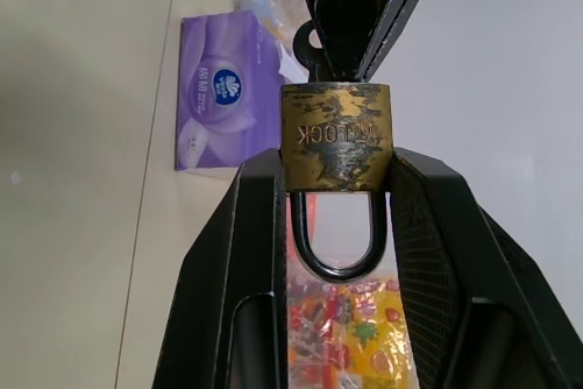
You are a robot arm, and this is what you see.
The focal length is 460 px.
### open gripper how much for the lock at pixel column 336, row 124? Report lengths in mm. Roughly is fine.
The lock at pixel column 336, row 124: about 24 mm.

